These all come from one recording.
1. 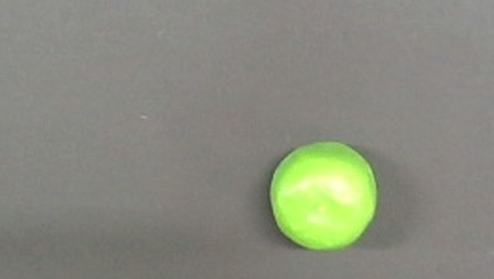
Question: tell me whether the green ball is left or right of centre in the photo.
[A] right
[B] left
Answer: [A]

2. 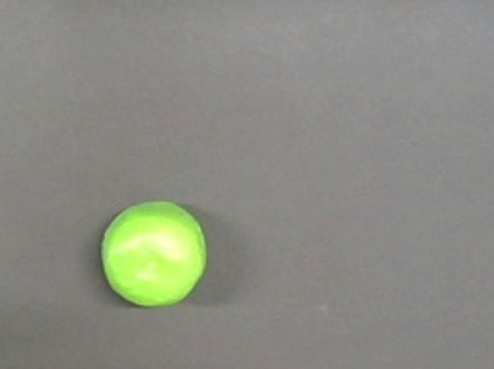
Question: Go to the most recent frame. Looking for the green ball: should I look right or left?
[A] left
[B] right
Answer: [A]

